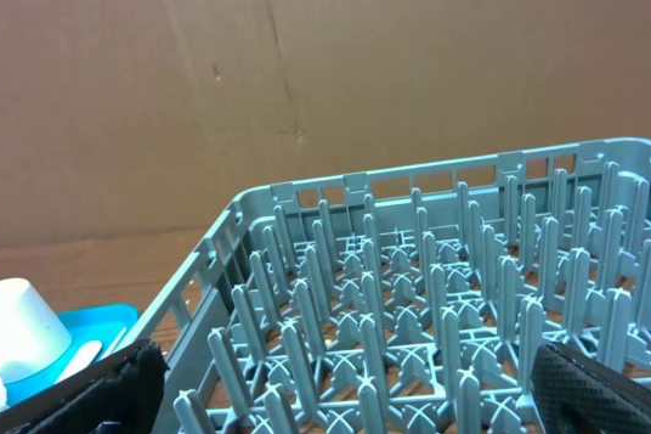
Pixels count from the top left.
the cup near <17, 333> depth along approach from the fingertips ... 22.9 centimeters
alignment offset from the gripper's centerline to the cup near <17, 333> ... left by 32.8 centimeters and down by 19.4 centimeters
